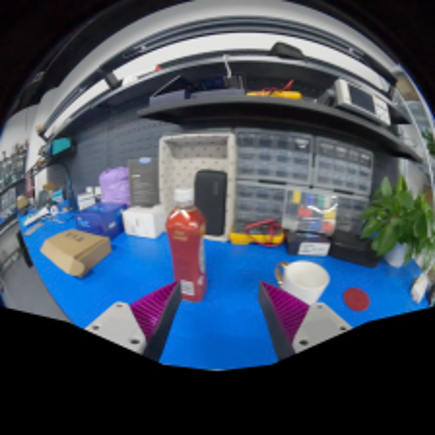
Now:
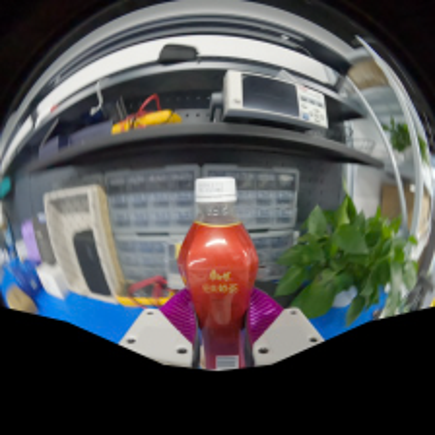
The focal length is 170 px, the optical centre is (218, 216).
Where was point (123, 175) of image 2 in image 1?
[252, 132]
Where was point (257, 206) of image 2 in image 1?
[347, 173]
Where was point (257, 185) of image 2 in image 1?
[348, 157]
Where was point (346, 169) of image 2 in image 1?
[400, 163]
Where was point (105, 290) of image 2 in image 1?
[219, 228]
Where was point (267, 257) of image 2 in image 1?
[349, 216]
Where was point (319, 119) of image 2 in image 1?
[385, 119]
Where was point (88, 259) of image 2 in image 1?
[211, 195]
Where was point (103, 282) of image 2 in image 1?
[222, 220]
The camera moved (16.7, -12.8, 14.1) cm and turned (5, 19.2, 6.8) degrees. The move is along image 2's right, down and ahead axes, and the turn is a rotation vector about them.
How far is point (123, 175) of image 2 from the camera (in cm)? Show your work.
Match in image 1: (252, 132)
Lens distortion: too large to triangulate
Estimated depth: about 40.7 cm
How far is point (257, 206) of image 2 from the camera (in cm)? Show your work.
Match in image 1: (347, 173)
Lens distortion: too large to triangulate
Estimated depth: about 47.1 cm
